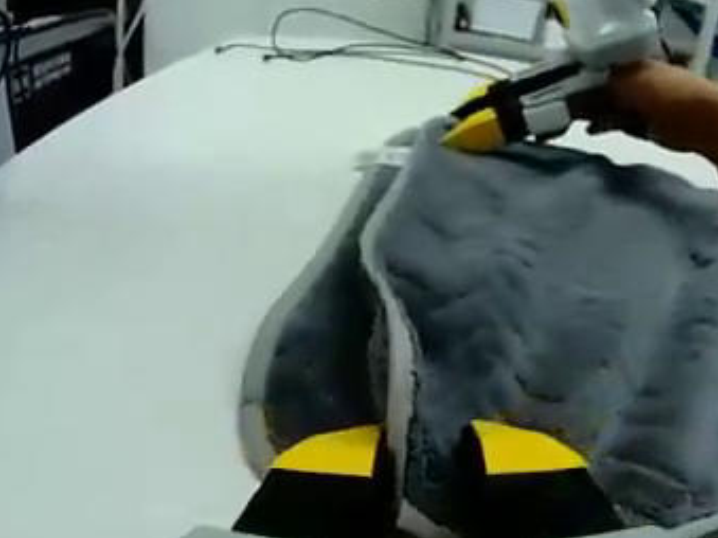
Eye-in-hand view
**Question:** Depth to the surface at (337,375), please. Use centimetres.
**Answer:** Approximately 14.9 centimetres

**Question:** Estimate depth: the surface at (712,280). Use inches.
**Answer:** Approximately 7.1 inches

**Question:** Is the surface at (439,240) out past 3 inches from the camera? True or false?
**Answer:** True

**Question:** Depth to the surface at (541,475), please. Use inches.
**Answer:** Approximately 3.3 inches

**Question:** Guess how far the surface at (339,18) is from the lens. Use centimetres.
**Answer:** Approximately 234.5 centimetres

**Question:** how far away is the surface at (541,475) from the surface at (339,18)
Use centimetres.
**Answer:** Approximately 272.1 centimetres

